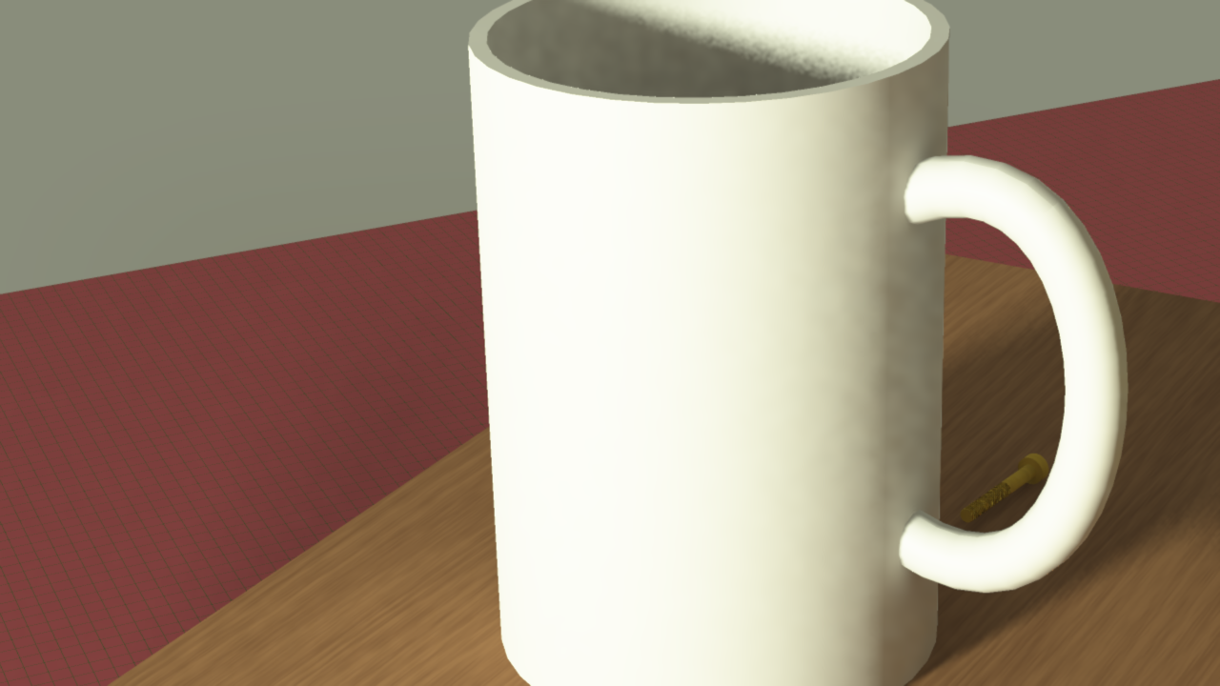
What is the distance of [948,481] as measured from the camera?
515 mm

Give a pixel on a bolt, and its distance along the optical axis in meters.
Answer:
[1025, 474], 0.508 meters

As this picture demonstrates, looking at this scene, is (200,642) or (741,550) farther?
(200,642)

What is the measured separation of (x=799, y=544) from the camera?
417 mm

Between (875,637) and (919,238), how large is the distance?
7.0 centimetres

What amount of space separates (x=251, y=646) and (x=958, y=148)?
529.9 centimetres

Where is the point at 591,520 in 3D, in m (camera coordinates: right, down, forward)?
(-0.003, 0.029, 0.420)

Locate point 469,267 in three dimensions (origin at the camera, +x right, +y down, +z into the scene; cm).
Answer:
(-28.1, -15.2, 510.2)

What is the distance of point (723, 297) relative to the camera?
398 mm

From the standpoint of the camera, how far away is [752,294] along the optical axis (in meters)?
0.398

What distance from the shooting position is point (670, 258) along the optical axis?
396 millimetres

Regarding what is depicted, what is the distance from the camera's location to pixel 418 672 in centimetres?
45.3

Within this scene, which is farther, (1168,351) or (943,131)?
(1168,351)

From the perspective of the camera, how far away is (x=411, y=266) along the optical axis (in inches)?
201.48

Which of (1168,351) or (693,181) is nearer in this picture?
(693,181)

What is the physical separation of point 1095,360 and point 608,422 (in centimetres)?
7.8

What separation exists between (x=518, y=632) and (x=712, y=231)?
0.301ft

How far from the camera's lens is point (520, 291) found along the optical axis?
41.5 centimetres
